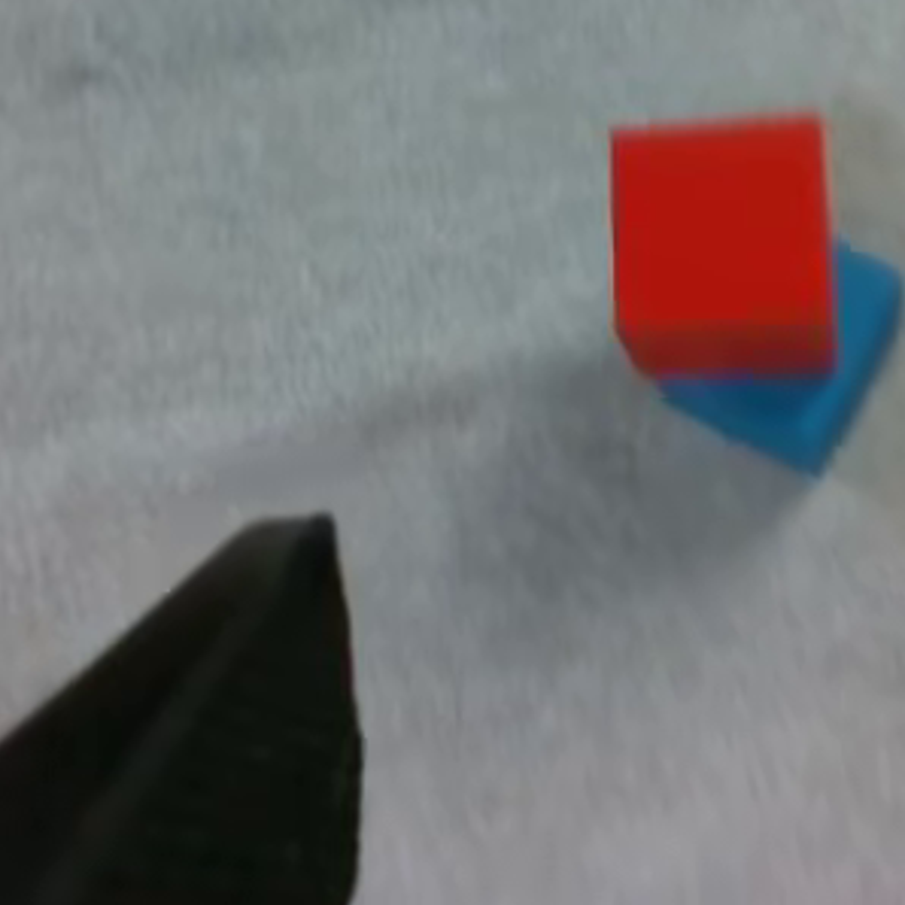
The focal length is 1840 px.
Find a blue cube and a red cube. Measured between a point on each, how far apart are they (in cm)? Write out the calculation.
Blue cube: pixel (794, 417), depth ≈ 35.0 cm
Red cube: pixel (721, 201), depth ≈ 32.4 cm
Offset across the image ≈ 4.3 cm
Depth offset = 35.0 - 32.4 = 2.6 cm
Straight-line distance = √(offset across the image² + depth offset²) = √(4.3² + 2.6²) = 5.0 cm
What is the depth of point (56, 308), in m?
0.406
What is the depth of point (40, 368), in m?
0.402
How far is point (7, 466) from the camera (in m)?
0.395
